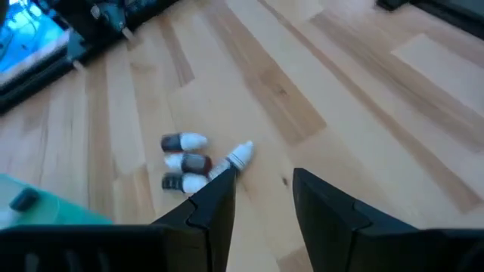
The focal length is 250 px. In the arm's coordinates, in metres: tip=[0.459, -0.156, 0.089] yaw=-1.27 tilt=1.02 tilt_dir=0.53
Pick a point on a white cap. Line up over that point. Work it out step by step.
White cap: pixel (239, 157)
Going straight down, the gripper lands at: (301, 233)
Gap right in the picture ≈ -0.041 m
Gap up in the picture ≈ 0.062 m
Picture right, in the arm's axes = (cos(yaw), sin(yaw)) = (cos(-1.27), sin(-1.27)) = (0.296, -0.955)
Picture up, in the arm's axes = (-sin(yaw), cos(yaw)) = (0.955, 0.296)
Move = gap right * picture right + gap up * picture up = -0.041 * (0.296, -0.955) + 0.062 * (0.955, 0.296) = (0.047, 0.058) m
Goal = tip + move = (0.459, -0.156) + (0.047, 0.058) = (0.506, -0.098) m
Distance to move = sqrt(0.047^2 + 0.058^2) = 0.075 m
Already lined up (within 0.02 m)? 0.075 >= 0.02, so no
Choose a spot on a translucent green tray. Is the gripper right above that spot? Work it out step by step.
Translucent green tray: pixel (48, 207)
Going straight down, the gripper lands at: (301, 233)
Gap right in the picture ≈ -0.289 m
Gap up in the picture ≈ 0.054 m
Picture right, in the arm's axes = (cos(yaw), sin(yaw)) = (cos(-1.27), sin(-1.27)) = (0.296, -0.955)
Picture up, in the arm's axes = (-sin(yaw), cos(yaw)) = (0.955, 0.296)
Move = gap right * picture right + gap up * picture up = -0.289 * (0.296, -0.955) + 0.054 * (0.955, 0.296) = (-0.034, 0.292) m
Goal = tip + move = (0.459, -0.156) + (-0.034, 0.292) = (0.425, 0.136) m
Distance to move = sqrt((-0.034)^2 + 0.292^2) = 0.294 m
Lined up (within 0.02 m)? 0.294 >= 0.02, so no
